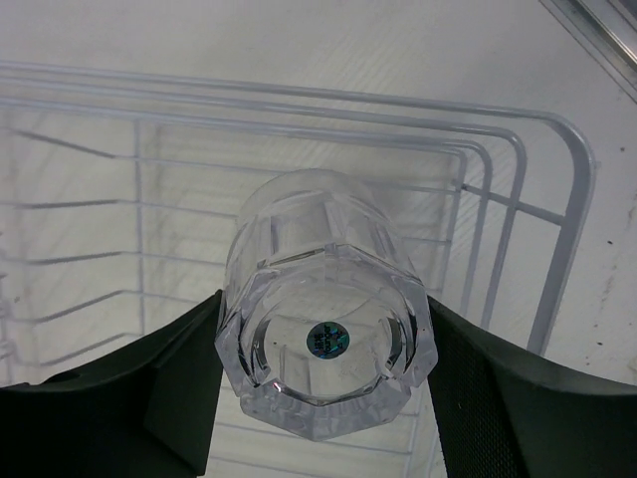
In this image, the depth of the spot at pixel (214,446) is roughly 31 cm.
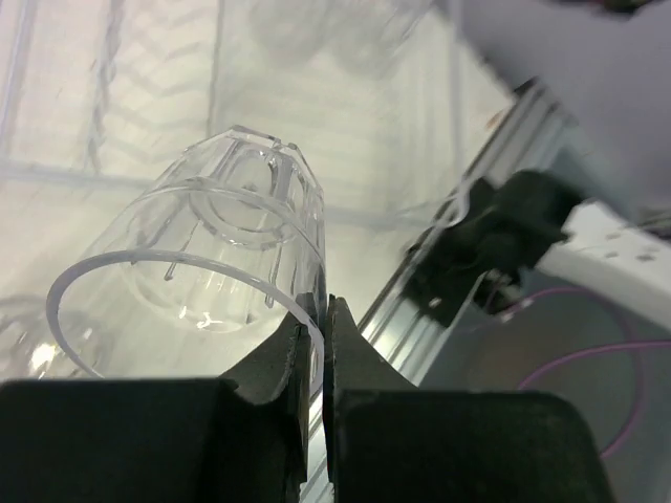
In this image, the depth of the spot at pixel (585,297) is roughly 56 cm.
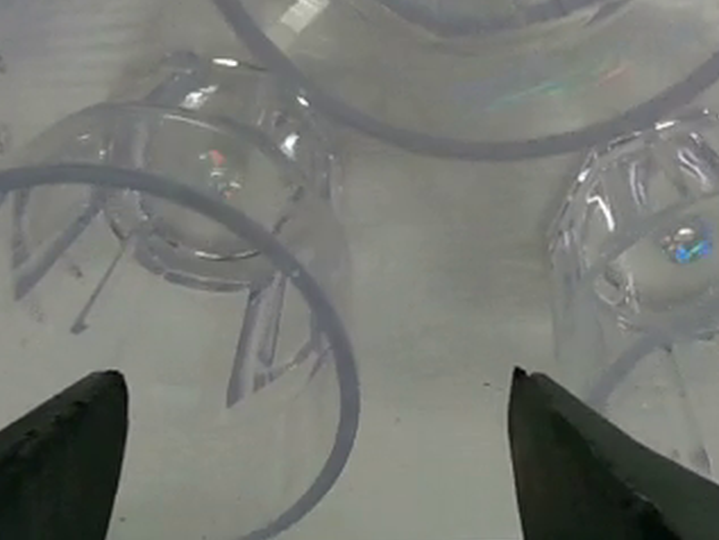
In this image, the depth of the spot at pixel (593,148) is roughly 22 cm.
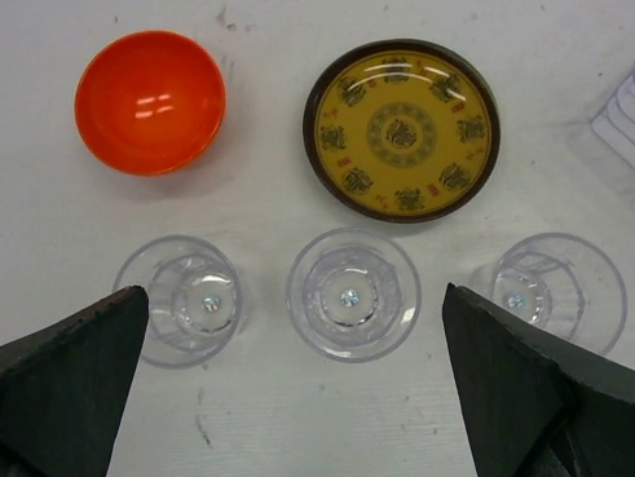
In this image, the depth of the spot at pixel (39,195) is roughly 42 cm.
